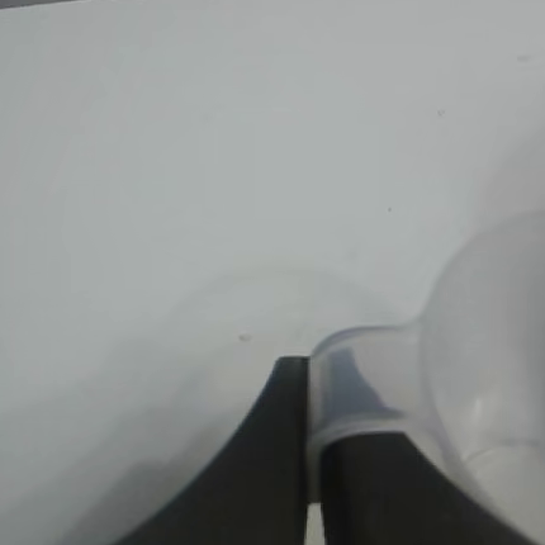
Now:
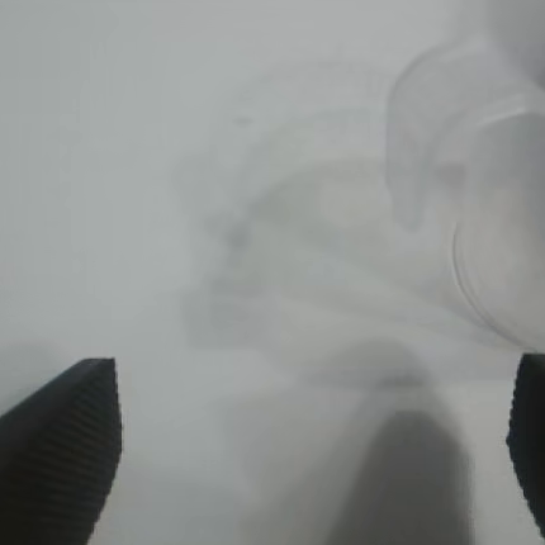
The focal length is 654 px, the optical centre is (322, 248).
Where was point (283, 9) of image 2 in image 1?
[298, 207]
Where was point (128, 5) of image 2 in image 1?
[139, 193]
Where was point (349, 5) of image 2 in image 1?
[367, 206]
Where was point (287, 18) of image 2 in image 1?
[302, 218]
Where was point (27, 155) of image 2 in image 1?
[15, 369]
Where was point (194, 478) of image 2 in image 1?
out of view
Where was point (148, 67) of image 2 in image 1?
[155, 268]
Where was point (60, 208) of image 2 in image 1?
[44, 441]
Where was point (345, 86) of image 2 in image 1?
[362, 304]
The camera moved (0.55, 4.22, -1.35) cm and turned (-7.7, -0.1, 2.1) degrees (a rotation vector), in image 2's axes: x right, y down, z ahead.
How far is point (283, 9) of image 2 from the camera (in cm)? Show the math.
Same point in image 1: (298, 207)
Lens distortion: small
Without the rotation = (298, 207) rotated by (7.7, 0.1, -2.1) degrees = (296, 118)
Disparity in y = 118 - 9 = 109 px
Pixels from centre = 118 - 248 = -130 px
Depth = (focal length × move down - pixels from centre × move ahead) / disparity = (654 × 4.22 - (-130) × (-1.35)) / 109 = (2759.88 - 175.5) / 109 = 2584.38 / 109 = 23.7 cm
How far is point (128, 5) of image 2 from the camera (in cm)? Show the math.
Same point in image 1: (139, 193)
Lens distortion: small
Without the rotation = (139, 193) rotated by (7.7, 0.1, -2.1) degrees = (133, 110)
Disparity in y = 110 - 5 = 105 px
Pixels from centre = 110 - 248 = -138 px
Depth = (focal length × move down - pixels from centre × move ahead) / disparity = (654 × 4.22 - (-138) × (-1.35)) / 105 = (2759.88 - 186.3) / 105 = 2573.58 / 105 = 24.5 cm
